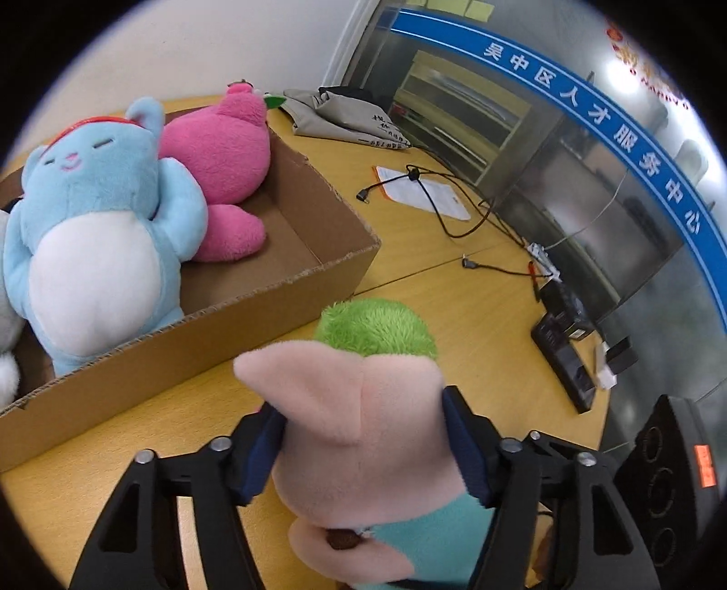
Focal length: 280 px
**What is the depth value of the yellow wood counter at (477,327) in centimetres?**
33.5

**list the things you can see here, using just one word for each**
plushes, box, table, gripper, cables, bag, paper, sign

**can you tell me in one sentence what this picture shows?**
a black gripper with two fingers is holding a soft toy over a yellowish wooden table, next to an open cardboard box with more plush toys in it.

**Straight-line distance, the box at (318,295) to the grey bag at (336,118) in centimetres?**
53.3

